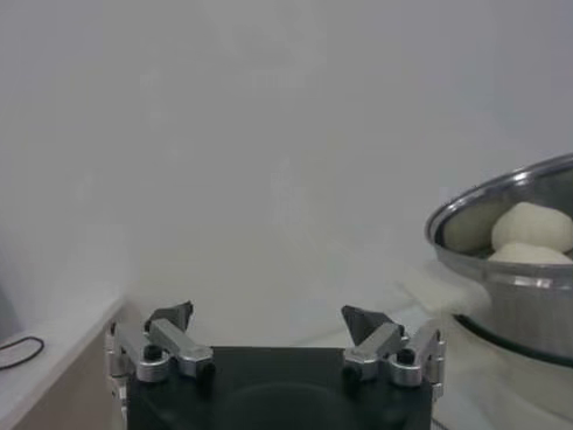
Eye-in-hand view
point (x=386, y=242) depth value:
0.682 m
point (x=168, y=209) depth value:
0.660 m
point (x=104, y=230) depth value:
0.661 m
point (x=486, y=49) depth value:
0.639 m
